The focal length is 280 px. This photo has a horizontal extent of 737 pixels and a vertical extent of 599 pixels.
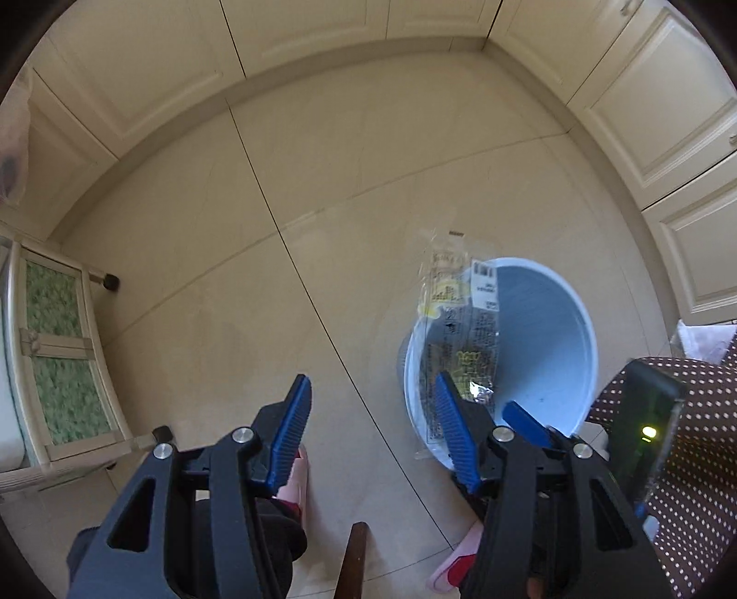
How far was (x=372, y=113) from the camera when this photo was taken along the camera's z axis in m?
0.593

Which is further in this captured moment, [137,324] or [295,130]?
[295,130]

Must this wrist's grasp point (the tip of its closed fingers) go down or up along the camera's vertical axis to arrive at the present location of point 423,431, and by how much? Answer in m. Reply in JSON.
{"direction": "down", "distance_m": 0.081}

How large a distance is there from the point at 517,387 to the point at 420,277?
273 mm

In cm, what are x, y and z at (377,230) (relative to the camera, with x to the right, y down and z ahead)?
(1.2, -15.4, 55.0)

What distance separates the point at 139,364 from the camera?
48.7cm

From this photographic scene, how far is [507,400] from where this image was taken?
1.329ft

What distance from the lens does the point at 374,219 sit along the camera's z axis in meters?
0.553

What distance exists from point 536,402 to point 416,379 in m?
0.225

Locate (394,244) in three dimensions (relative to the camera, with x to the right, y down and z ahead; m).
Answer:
(0.046, -0.125, 0.548)

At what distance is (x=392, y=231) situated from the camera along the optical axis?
552 millimetres

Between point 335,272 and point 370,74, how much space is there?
0.619 m

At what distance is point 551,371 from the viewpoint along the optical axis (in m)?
0.329

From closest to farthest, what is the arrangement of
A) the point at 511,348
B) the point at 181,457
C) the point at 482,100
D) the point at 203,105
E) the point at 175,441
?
the point at 181,457 < the point at 511,348 < the point at 175,441 < the point at 203,105 < the point at 482,100

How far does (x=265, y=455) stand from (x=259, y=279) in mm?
504

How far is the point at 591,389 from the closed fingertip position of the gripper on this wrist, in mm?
297

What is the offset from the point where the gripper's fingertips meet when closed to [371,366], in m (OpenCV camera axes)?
(0.000, 0.072, 0.385)

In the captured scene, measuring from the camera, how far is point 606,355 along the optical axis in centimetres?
54.1

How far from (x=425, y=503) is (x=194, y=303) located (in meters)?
0.639

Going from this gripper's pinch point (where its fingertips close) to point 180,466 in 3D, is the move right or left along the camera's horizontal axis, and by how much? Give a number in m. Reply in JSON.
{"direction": "left", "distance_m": 0.055}

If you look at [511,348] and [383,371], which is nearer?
[511,348]

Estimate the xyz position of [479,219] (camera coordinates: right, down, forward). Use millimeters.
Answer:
(237, -194, 565)

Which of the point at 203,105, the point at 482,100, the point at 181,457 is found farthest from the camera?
the point at 482,100

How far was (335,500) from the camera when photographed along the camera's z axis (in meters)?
0.475

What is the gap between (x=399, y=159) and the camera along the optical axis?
1.891 ft

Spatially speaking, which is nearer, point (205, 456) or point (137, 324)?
point (205, 456)

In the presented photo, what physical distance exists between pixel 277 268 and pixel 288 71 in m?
0.588
